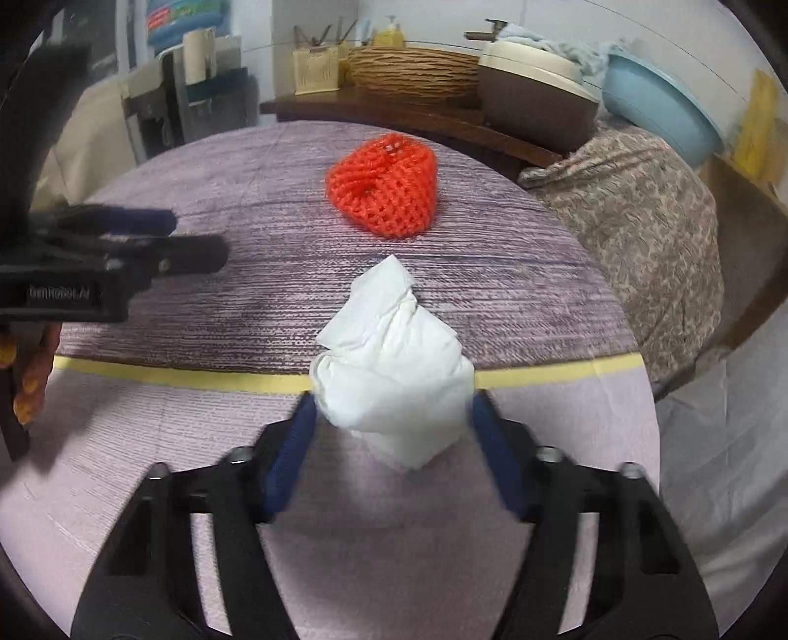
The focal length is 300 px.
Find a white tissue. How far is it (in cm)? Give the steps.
Pixel: (392, 378)
Edges: (328, 419), (448, 326)
Apparent size = sqrt((448 - 328)**2 + (419 - 326)**2) = 152 px
Real size ~ 6.6 cm
Depth = focal length * real size / apparent size = 300 * 6.6 / 152 = 13.0 cm
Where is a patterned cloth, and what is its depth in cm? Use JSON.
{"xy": [628, 196], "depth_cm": 38.9}
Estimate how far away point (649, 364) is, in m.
0.560
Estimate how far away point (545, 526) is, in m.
0.048
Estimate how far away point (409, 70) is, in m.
0.472
